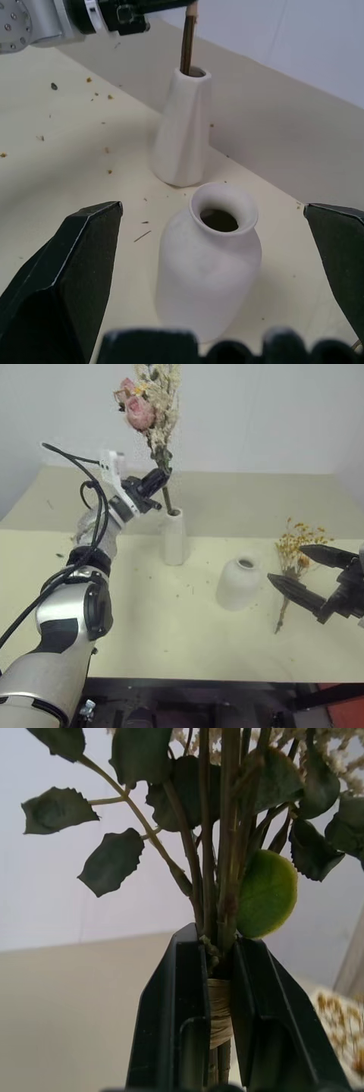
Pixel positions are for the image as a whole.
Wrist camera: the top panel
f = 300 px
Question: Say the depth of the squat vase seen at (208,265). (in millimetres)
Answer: About 195 millimetres.

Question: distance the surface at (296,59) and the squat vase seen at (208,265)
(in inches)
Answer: About 26.3 inches.

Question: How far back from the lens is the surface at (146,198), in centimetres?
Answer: About 37.9 centimetres.

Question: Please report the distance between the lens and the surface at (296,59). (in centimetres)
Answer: About 70.7 centimetres.

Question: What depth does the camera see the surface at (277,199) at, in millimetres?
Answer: About 411 millimetres.

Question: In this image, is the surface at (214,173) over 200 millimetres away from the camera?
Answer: Yes.

